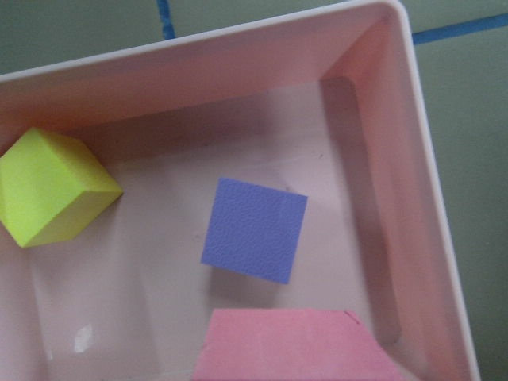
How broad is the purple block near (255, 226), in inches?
2.4 in
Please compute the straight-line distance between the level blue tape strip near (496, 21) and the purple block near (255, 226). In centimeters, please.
26.0 cm
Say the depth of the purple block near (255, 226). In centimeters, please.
24.6 cm
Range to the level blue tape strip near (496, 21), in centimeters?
29.8 cm
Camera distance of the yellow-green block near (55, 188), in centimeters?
25.9 cm
